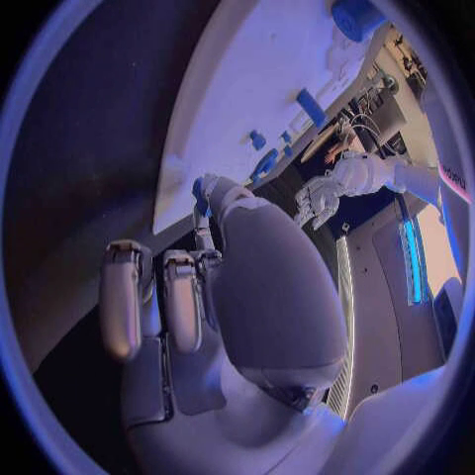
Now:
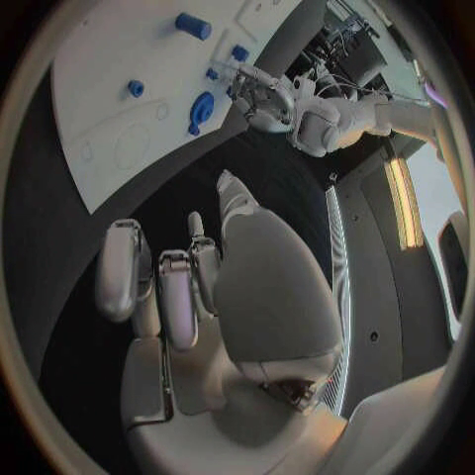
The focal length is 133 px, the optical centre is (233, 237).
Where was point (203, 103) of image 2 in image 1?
[271, 159]
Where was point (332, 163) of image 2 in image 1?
[347, 213]
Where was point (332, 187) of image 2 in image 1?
[344, 237]
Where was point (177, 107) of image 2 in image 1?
[254, 157]
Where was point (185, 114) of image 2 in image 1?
[255, 163]
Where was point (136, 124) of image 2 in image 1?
[227, 165]
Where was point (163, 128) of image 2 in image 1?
[238, 172]
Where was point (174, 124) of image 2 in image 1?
[245, 170]
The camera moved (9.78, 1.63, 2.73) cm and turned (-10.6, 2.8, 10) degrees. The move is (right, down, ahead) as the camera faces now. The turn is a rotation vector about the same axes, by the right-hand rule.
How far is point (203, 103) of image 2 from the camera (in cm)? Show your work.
In image 1: (271, 159)
Lens distortion: too large to triangulate
Depth by eye ~ 20.3 cm
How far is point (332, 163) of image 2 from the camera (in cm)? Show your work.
In image 1: (347, 213)
Lens distortion: too large to triangulate
Depth by eye ~ 194.7 cm
